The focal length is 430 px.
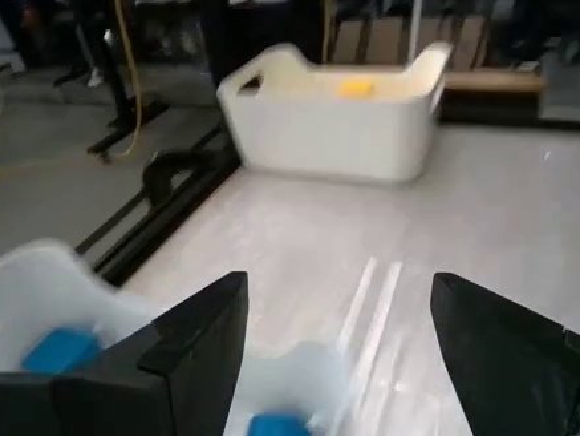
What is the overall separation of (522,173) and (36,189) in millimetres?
2361

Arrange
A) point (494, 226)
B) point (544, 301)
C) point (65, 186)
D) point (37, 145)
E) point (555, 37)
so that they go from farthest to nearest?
point (37, 145), point (65, 186), point (555, 37), point (494, 226), point (544, 301)

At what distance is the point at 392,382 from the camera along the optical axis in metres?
0.230

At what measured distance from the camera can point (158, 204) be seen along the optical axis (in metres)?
0.408

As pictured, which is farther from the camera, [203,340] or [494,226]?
[494,226]

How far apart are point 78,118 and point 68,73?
0.859 m

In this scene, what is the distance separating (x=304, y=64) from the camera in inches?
19.23

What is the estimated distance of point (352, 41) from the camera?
10.450 ft

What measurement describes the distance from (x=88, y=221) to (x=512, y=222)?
188.5 centimetres

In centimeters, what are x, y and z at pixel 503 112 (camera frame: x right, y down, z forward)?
(21.9, -10.8, 43.8)

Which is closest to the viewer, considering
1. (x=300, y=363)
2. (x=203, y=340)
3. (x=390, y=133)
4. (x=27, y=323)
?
(x=203, y=340)

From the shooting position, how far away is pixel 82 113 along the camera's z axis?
9.869 ft

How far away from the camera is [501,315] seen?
0.079m

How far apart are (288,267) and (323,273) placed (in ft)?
0.085

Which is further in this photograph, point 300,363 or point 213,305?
point 300,363

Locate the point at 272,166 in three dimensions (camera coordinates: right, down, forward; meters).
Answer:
(-0.017, -0.050, 0.421)

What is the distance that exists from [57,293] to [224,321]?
0.637ft

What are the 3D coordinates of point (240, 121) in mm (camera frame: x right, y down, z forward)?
(-46, -90, 400)

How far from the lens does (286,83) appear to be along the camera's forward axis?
1.621ft

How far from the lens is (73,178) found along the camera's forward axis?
222.7 centimetres

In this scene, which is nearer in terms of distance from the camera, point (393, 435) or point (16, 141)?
point (393, 435)

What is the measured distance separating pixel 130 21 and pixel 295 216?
6.293 feet

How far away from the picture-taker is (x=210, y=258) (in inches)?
13.10
